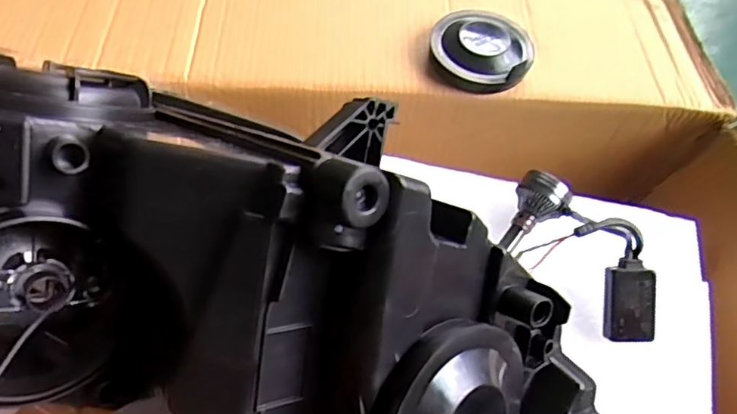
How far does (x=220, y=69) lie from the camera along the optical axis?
447 mm

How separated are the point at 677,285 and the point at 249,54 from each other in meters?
0.356

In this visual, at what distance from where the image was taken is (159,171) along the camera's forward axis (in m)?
0.207

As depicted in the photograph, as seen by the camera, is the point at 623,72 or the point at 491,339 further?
the point at 623,72

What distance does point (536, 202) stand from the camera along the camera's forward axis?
381 mm

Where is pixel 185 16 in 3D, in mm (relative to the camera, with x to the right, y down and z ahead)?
(-149, -155, 472)

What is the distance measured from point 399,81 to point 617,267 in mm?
207

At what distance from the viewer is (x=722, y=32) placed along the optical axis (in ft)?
3.392

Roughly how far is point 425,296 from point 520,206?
189mm

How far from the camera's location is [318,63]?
1.497 feet

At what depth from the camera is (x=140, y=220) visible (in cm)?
21.2

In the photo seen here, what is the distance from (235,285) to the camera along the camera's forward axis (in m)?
0.215

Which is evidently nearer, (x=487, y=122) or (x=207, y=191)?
(x=207, y=191)

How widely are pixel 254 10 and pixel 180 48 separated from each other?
0.233 feet

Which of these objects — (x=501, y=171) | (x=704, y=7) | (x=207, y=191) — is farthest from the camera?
(x=704, y=7)

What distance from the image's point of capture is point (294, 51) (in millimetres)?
461

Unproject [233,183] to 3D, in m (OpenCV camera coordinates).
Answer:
(-0.048, -0.008, 0.209)

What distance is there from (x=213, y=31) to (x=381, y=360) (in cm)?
34.1

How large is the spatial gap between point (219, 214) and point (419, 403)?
0.103 m

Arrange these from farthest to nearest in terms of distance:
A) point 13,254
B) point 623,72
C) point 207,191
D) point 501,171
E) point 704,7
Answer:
1. point 704,7
2. point 501,171
3. point 623,72
4. point 13,254
5. point 207,191

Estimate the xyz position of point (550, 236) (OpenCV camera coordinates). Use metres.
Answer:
(0.115, 0.019, 0.372)

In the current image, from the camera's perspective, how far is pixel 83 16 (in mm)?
464
